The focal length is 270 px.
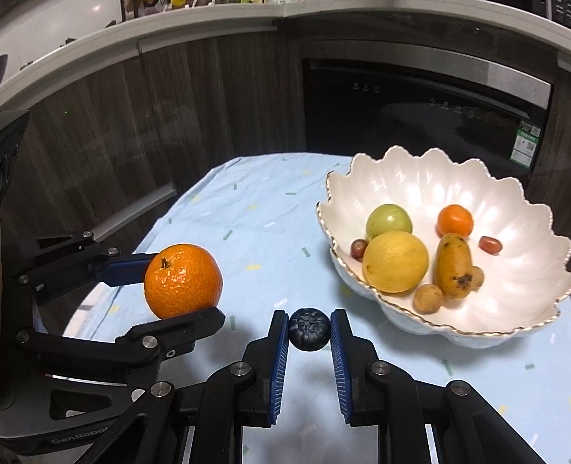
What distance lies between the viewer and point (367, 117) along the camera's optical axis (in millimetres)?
564

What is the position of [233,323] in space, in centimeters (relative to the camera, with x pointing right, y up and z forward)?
(-4.8, -8.2, 22.8)

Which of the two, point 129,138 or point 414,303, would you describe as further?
point 129,138

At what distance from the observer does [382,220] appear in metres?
0.245

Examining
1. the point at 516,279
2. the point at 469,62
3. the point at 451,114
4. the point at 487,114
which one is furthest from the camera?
the point at 451,114

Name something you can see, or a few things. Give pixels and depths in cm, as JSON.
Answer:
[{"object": "orange", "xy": [183, 281], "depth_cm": 12.6}, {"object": "white scalloped bowl", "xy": [528, 253], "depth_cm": 20.9}, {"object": "black oven", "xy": [425, 110], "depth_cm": 44.4}, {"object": "small dark blueberry", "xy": [309, 329], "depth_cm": 11.1}]

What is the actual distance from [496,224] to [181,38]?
2.127ft

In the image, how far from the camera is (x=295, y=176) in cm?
41.6

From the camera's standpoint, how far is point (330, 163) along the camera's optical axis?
0.443 meters

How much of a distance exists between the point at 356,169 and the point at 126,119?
0.453 meters

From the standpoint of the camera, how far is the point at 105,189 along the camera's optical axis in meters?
0.465

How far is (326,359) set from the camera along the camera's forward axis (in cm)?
19.3

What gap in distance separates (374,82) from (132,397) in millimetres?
627

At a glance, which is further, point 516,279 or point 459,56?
point 459,56

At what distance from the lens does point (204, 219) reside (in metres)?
0.349

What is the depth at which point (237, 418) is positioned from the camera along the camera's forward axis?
0.061m

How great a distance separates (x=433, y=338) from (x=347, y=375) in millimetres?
164

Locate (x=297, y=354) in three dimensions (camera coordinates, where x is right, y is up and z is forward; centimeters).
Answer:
(0.8, -9.9, 20.0)
